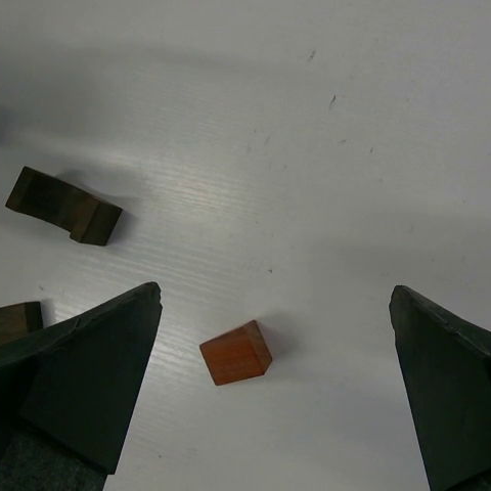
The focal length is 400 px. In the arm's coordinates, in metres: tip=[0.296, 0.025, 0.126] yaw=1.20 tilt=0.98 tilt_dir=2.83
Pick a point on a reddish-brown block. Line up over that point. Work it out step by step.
Reddish-brown block: pixel (235, 353)
Spot straight below the gripper: (299, 289)
Gap right in the image ≈ -0.035 m
Gap up in the image ≈ -0.037 m
Image right, in the arm's axes = (cos(yaw), sin(yaw)) = (cos(1.20), sin(1.20)) = (0.362, 0.932)
Image up, in the arm's axes = (-sin(yaw), cos(yaw)) = (-0.932, 0.362)
Move = gap right × image right + gap up × image up = -0.035 × (0.362, 0.932) + (-0.037) × (-0.932, 0.362) = (0.022, -0.046) m
Target = tip + move = (0.296, 0.025) + (0.022, -0.046) = (0.318, -0.021) m
Distance to move = √(0.022² + (-0.046)²) = 0.051 m
Lined up to begin with (within 0.02 m)? 0.051 ≥ 0.02, so no
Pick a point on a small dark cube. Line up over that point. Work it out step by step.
Small dark cube: pixel (14, 322)
Spot straight below the gripper: (299, 289)
Gap right in the image ≈ -0.189 m
Gap up in the image ≈ -0.023 m
Image right, in the arm's axes = (cos(yaw), sin(yaw)) = (cos(1.20), sin(1.20)) = (0.362, 0.932)
Image up, in the arm's axes = (-sin(yaw), cos(yaw)) = (-0.932, 0.362)
Move = gap right × image right + gap up × image up = -0.189 × (0.362, 0.932) + (-0.023) × (-0.932, 0.362) = (-0.047, -0.184) m
Target = tip + move = (0.296, 0.025) + (-0.047, -0.184) = (0.249, -0.159) m
Distance to move = √((-0.047)² + (-0.184)²) = 0.190 m
Lined up to begin with (within 0.02 m)? 0.190 ≥ 0.02, so no
